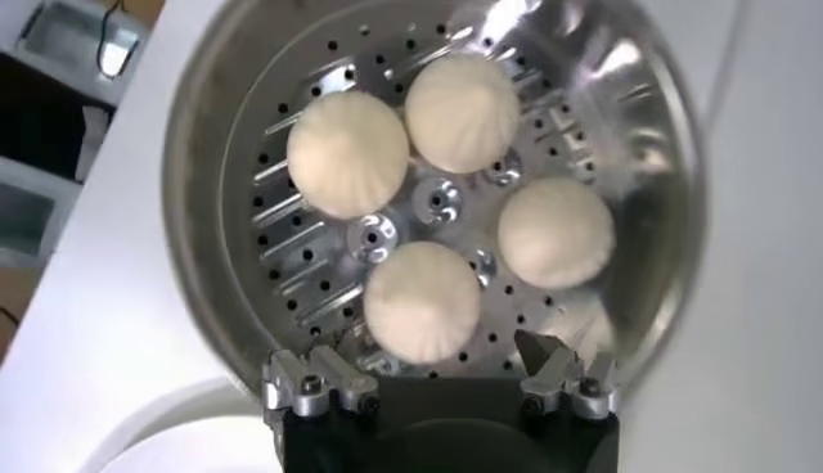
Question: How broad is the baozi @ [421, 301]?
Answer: 7.3 cm.

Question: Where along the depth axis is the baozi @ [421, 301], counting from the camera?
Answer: 25.4 cm.

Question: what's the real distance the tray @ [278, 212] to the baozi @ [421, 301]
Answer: 10.9 cm.

